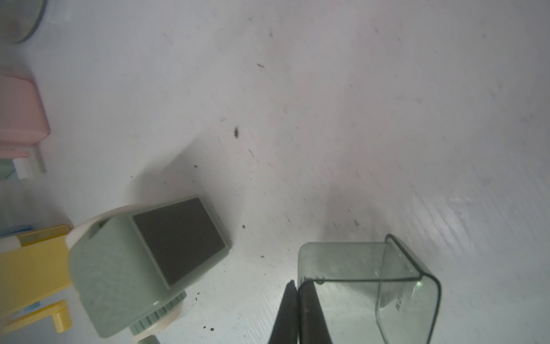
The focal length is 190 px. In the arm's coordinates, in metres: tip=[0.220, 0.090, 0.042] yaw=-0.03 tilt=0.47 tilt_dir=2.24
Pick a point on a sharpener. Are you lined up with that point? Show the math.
Sharpener: pixel (143, 268)
Going straight down, the gripper lands at: (305, 258)
Gap right in the image ≈ -0.073 m
Gap up in the image ≈ 0.007 m, ignoring height (the point only appears below the landing spot because of the viewpoint)
Image right, in the arm's axes = (cos(yaw), sin(yaw)) = (cos(-0.03), sin(-0.03)) = (1.000, -0.030)
Image up, in the arm's axes = (-sin(yaw), cos(yaw)) = (0.030, 1.000)
Move = gap right × image right + gap up × image up = -0.073 × (1.000, -0.030) + 0.007 × (0.030, 1.000) = (-0.073, 0.009) m
Goal = tip + move = (0.220, 0.090) + (-0.073, 0.009) = (0.147, 0.099) m
Length of the move = √((-0.073)² + 0.009²) = 0.074 m
Lined up (within 0.02 m)? 0.074 ≥ 0.02, so no
